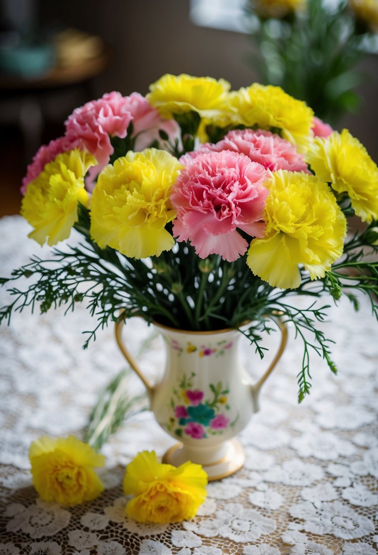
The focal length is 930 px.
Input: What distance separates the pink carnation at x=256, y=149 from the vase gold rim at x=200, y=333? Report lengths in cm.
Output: 15.2
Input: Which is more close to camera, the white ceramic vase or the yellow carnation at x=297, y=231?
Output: yellow carnation
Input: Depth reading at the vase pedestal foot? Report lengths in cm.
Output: 78.5
